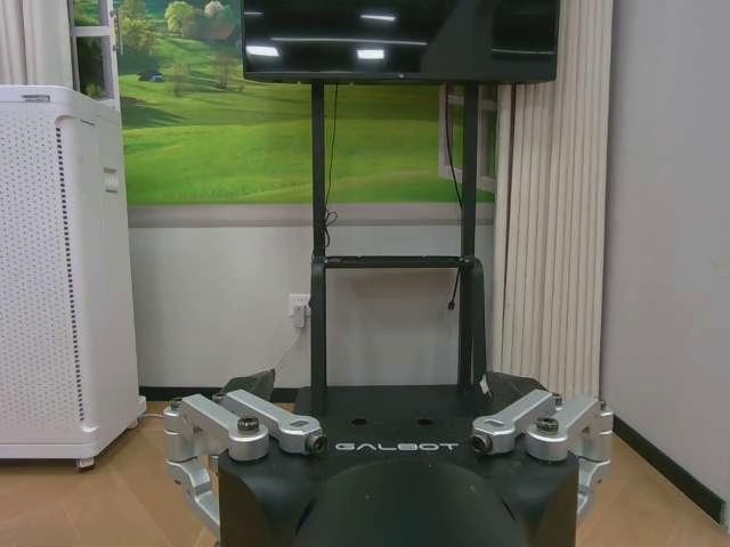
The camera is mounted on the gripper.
Question: How far from the camera would you say point [236, 331] is in m? Round it.
Answer: about 1.8 metres

Question: Calculate the distance from the black stand at pixel [394, 262] to point [236, 331]. Give it in m. Round it.
Answer: about 0.7 metres

Question: Now find how far point [508, 189] is from point [364, 147]. Give it in m. Round it.
Answer: about 0.5 metres

Question: What's the depth to the black stand at pixel [394, 262] in m? Round it.
Answer: about 1.4 metres

Question: Give me the depth of point [88, 78]. Give it in m. Round it.
Answer: about 1.6 metres

Question: In this image, which is closer: point [647, 356] or point [335, 160]?
Answer: point [647, 356]

